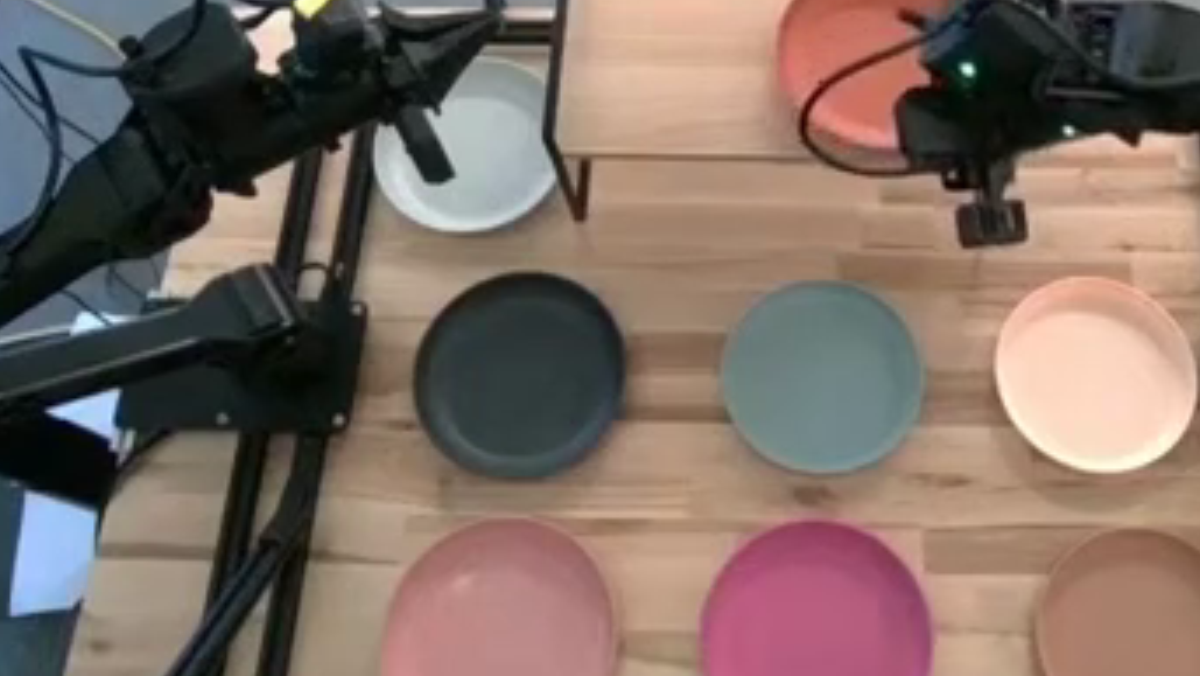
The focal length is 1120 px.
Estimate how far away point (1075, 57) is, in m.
0.70
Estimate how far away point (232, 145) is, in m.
0.73
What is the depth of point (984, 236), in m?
0.81
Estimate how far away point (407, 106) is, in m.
0.73
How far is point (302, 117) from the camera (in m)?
0.74
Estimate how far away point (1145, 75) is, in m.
0.66
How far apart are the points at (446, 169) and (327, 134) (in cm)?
8.7
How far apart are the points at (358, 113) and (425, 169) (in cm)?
6.9
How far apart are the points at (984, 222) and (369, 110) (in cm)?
44.1
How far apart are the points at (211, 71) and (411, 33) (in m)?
0.15
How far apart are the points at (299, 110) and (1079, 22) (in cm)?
51.4
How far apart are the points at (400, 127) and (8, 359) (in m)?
0.36
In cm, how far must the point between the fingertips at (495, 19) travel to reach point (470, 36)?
2.7
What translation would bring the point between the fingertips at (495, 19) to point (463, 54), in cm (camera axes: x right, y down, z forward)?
-2.0, 2.7, -1.2
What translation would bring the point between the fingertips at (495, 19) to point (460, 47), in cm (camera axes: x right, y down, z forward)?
-2.0, 2.3, -2.0
